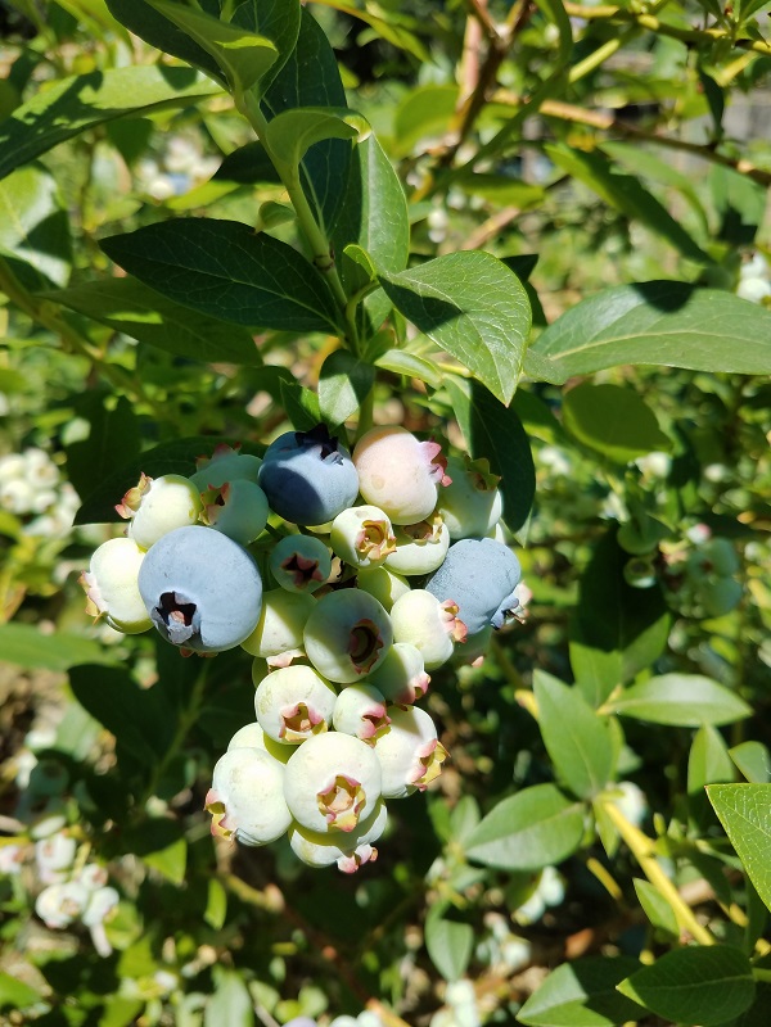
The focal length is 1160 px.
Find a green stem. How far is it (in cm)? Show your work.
Location: (301, 209)
Opposite edges: (242, 91), (357, 343)
Span in pixels = sqrt((357 - 242)^2 + (343 - 91)^2) = 277 px
Physical span: about 3.8 cm
Depth = focal length * physical span / span in pixels = 1160 * 3.8 / 277 = 15.9 cm
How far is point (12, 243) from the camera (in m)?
0.217
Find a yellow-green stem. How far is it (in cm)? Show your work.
Location: (658, 874)
Opposite edges: (608, 801), (706, 944)
Span in pixels = sqrt((706 - 608)^2 + (944 - 801)^2) = 173 px
Physical span: about 3.2 cm
Depth = focal length * physical span / span in pixels = 1160 * 3.2 / 173 = 21.5 cm
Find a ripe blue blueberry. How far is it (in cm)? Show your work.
Location: (201, 589)
Opposite edges: (161, 538), (242, 641)
Span in pixels = sqrt((242 - 161)^2 + (641 - 538)^2) = 131 px
Physical span: about 1.6 cm
Depth = focal length * physical span / span in pixels = 1160 * 1.6 / 131 = 14.2 cm
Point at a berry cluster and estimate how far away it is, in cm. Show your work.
Location: (316, 618)
Opposite edges: (309, 433), (328, 864)
Span in pixels = sqrt((328 - 309)^2 + (864 - 433)^2) = 431 px
Physical span: about 5.6 cm
Depth = focal length * physical span / span in pixels = 1160 * 5.6 / 431 = 15.1 cm
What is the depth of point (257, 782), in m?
0.150
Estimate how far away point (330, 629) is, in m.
0.146
